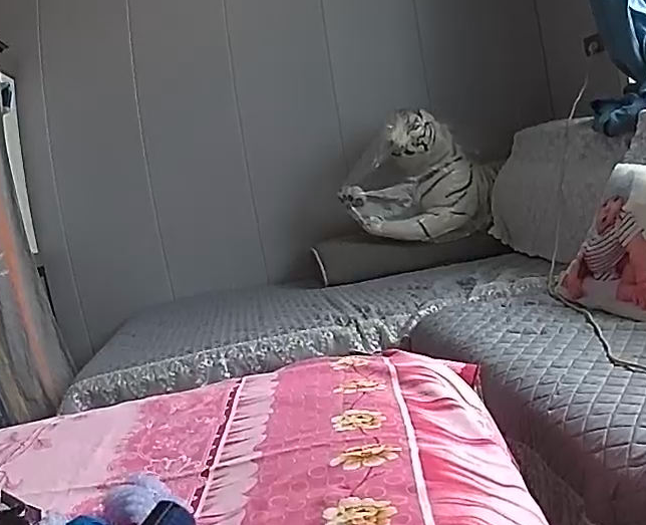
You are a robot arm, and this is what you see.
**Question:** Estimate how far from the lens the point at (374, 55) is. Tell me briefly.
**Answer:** Depth: 251.2 cm.

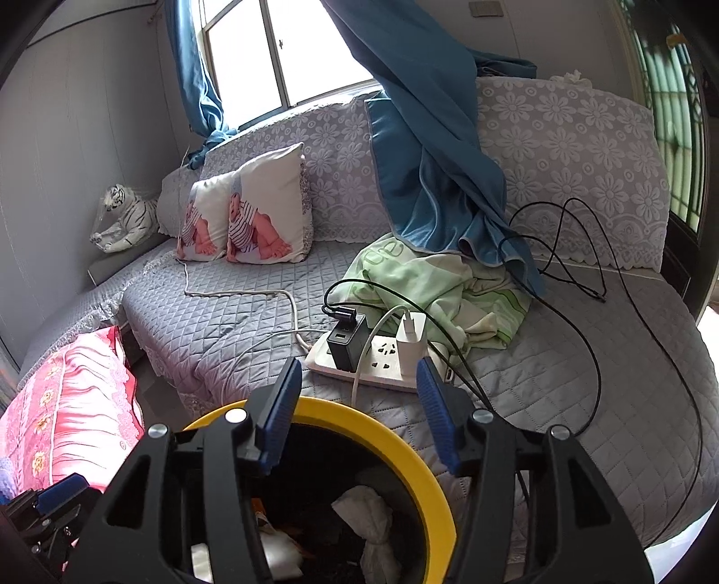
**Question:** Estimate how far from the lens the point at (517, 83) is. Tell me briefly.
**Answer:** Depth: 47.5 cm.

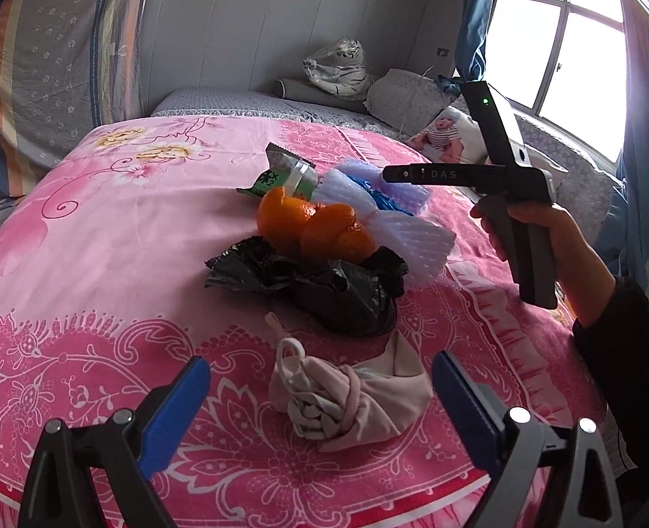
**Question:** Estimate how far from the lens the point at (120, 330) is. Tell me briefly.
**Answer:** Depth: 12.9 cm.

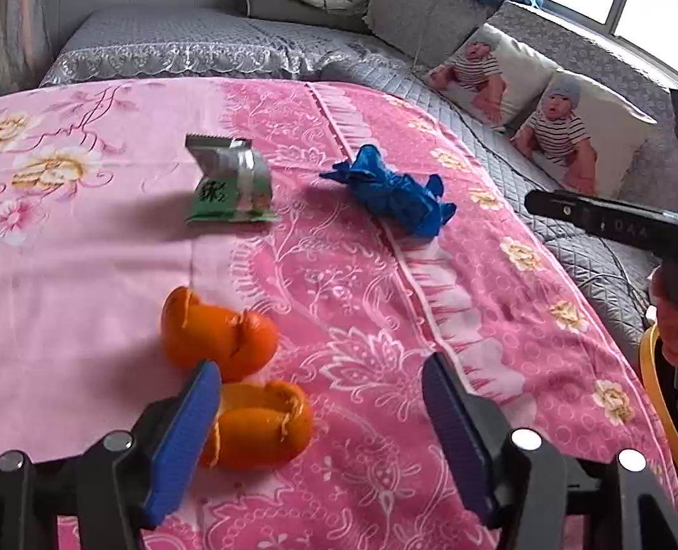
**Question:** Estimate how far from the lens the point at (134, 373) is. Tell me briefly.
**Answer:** Depth: 19.4 cm.

